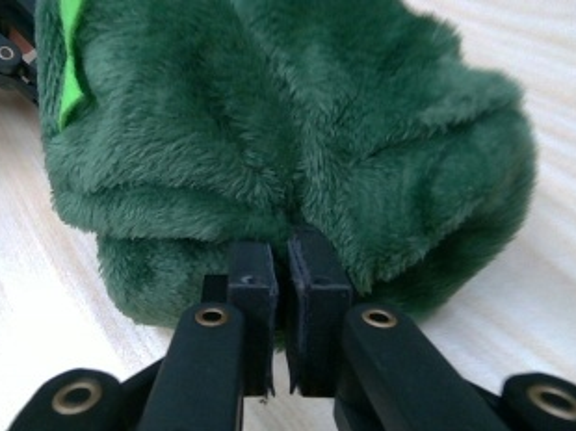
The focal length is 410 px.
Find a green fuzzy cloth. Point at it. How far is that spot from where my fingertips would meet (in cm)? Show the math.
Where the fingertips would meet: at (263, 246), depth: about 11.2 cm
Green fuzzy cloth: at (272, 116), depth: about 11.2 cm
Ahead = object depth - fingertip depth = 11.2 - 11.2 = 0.0 cm
Right of the fingertips: about 0.2 cm
Down from the fingertips: about -3.6 cm
Total distance = sqrt(ahead^2 + right^2 + down^2) = sqrt(0.0^2 + 0.2^2 + (-3.6)^2) = 3.6 cm
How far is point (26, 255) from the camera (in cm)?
15.9
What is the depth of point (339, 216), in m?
0.094
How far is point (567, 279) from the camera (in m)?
0.122
